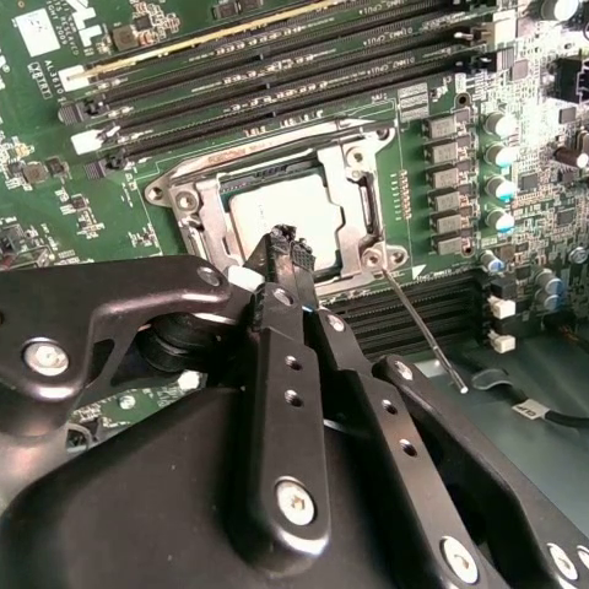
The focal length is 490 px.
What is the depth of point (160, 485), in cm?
6.7
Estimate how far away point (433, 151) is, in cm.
18.9
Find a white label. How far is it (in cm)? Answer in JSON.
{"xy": [37, 30], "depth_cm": 17.0}
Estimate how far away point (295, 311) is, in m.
0.12
